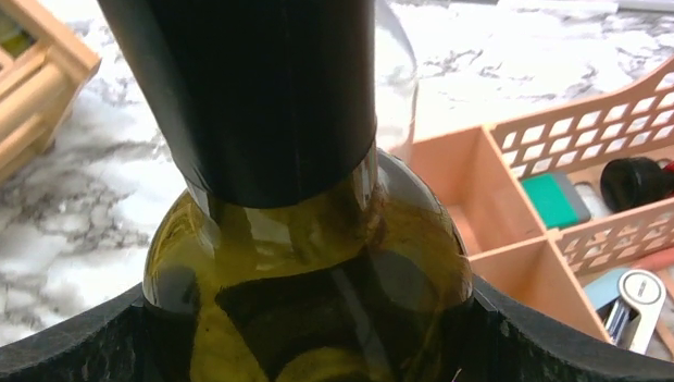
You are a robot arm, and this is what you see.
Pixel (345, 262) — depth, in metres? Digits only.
0.083

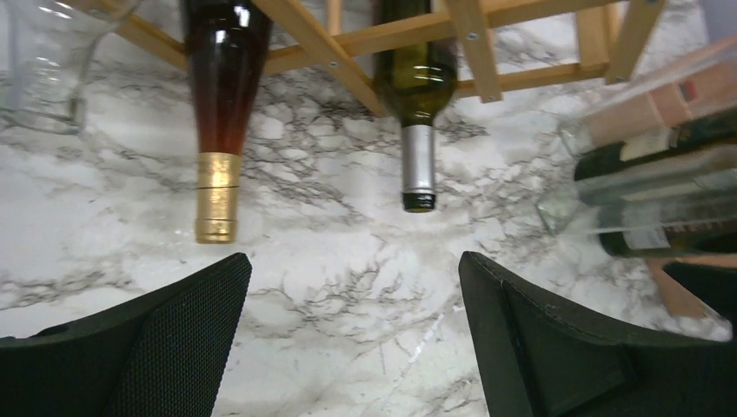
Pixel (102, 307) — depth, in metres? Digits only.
0.277

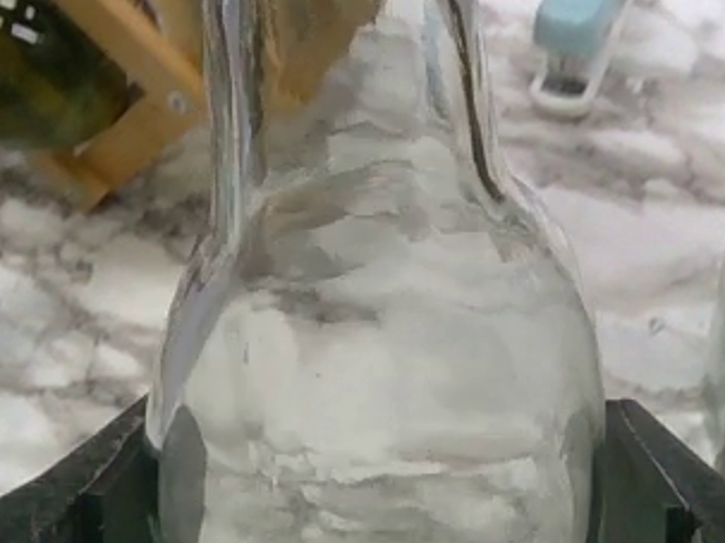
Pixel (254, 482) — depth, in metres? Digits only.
0.116

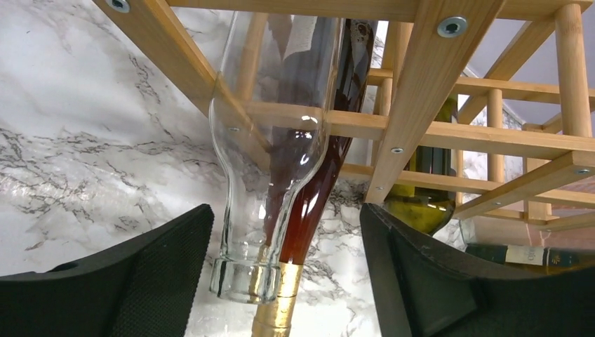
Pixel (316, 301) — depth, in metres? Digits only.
0.328

